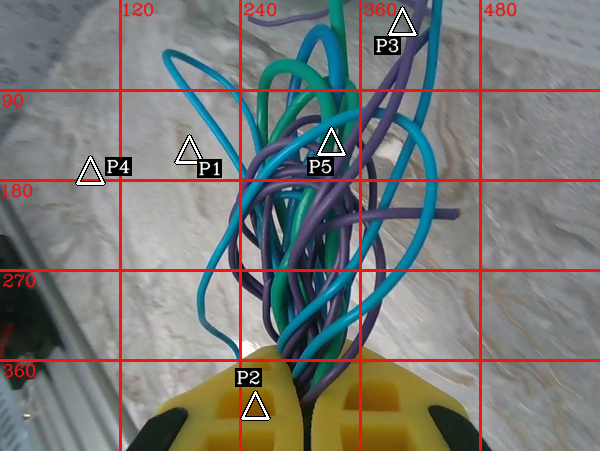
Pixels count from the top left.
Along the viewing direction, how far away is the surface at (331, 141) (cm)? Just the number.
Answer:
7.8
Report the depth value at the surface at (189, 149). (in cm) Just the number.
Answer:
35.1
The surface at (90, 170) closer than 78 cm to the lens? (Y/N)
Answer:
Y
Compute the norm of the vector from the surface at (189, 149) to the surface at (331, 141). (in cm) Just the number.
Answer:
30.1
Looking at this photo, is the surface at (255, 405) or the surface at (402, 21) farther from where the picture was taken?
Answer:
surface at (402, 21)
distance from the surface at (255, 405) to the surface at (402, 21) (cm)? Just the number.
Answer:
30.1
